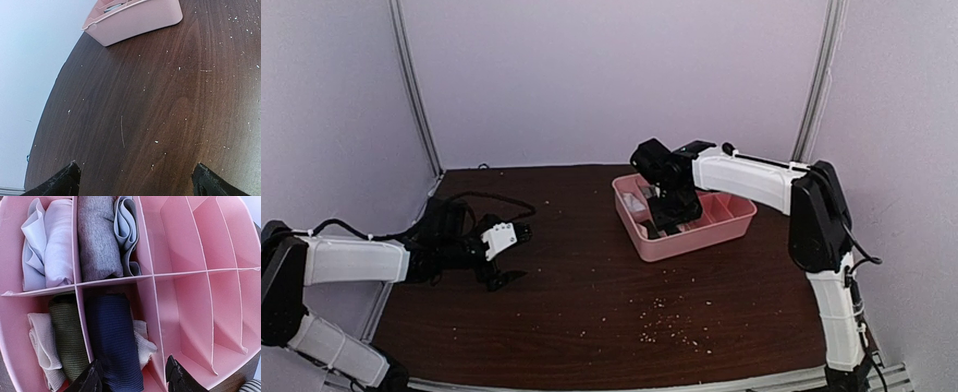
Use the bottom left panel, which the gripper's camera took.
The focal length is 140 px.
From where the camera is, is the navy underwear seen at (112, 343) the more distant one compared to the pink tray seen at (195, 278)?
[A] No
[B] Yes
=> A
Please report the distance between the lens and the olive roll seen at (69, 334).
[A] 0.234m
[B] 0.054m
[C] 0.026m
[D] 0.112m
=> D
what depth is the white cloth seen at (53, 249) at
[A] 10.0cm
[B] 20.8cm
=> A
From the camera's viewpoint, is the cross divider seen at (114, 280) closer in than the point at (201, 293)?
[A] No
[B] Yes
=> B
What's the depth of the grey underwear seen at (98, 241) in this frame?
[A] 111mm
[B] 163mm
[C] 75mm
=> A
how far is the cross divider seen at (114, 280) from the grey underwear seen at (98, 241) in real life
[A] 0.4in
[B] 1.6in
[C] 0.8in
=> B
